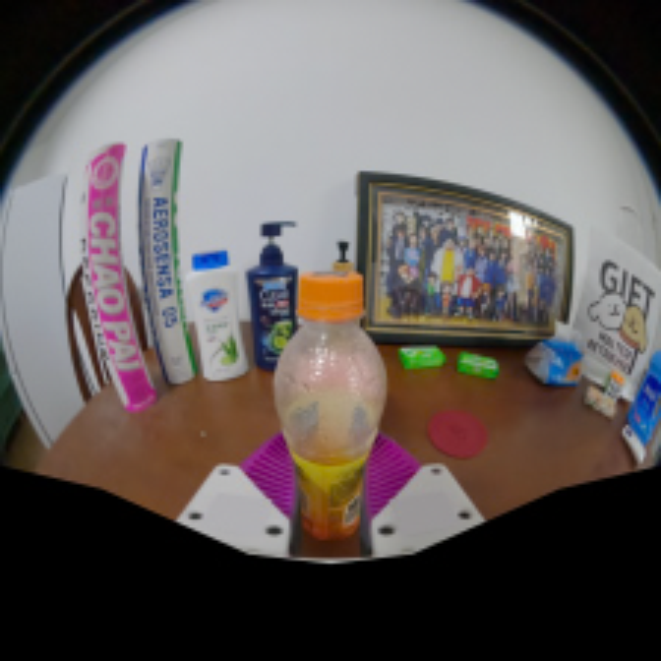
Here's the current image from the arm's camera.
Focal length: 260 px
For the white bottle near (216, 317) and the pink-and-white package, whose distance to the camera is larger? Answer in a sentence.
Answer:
The white bottle is deeper.
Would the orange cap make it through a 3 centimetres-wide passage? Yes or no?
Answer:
yes
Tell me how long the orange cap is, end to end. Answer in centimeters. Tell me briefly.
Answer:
About 2.2 centimetres, I think.
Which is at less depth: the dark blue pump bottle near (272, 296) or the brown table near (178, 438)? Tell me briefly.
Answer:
The brown table, by the look of it.
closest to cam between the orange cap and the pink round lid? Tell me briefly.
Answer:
Looks like the orange cap.
